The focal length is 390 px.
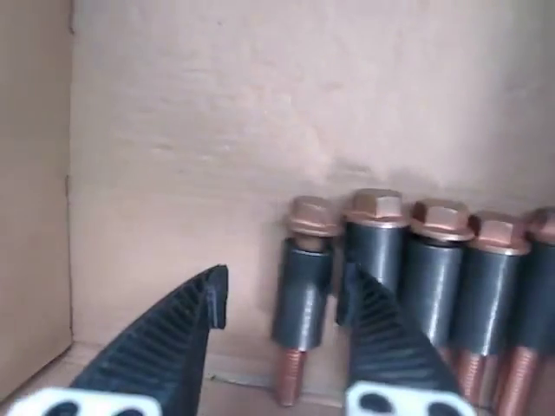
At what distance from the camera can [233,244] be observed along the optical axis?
15.0 cm

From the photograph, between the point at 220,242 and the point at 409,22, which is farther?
the point at 220,242

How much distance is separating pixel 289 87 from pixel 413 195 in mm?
58

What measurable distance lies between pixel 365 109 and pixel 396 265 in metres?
0.055

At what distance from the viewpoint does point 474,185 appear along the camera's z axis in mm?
135

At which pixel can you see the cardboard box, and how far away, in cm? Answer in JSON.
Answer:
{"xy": [217, 131], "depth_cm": 14.3}

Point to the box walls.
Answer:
(35, 173)

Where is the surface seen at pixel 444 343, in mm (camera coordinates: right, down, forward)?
(55, 46, 134)

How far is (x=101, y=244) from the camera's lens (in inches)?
6.12

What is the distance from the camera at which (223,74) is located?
13.8 centimetres

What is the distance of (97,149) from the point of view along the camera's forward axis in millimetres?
148

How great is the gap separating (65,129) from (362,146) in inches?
4.32

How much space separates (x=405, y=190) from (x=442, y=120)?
26mm

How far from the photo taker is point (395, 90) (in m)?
0.133

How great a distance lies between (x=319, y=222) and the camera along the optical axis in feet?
0.443

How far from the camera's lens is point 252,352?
6.15 inches

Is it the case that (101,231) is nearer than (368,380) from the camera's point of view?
No

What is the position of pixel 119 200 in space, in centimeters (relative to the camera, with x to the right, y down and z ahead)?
(-6.4, -0.3, 15.1)

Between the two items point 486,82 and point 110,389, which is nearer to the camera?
point 110,389
